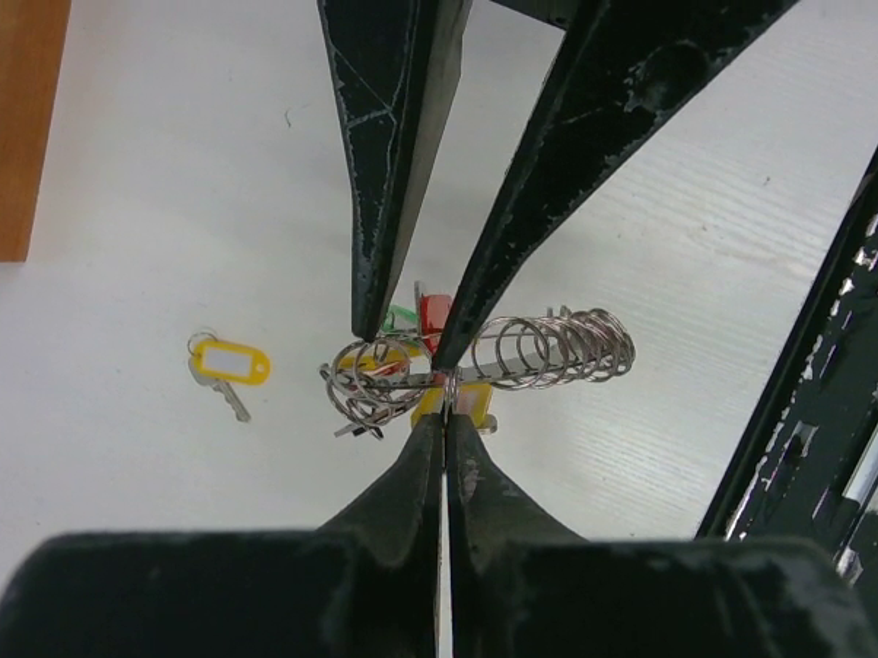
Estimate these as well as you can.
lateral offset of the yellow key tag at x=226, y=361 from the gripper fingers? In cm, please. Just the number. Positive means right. -13.5
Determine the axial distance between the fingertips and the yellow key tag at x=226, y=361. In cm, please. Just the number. 13.6
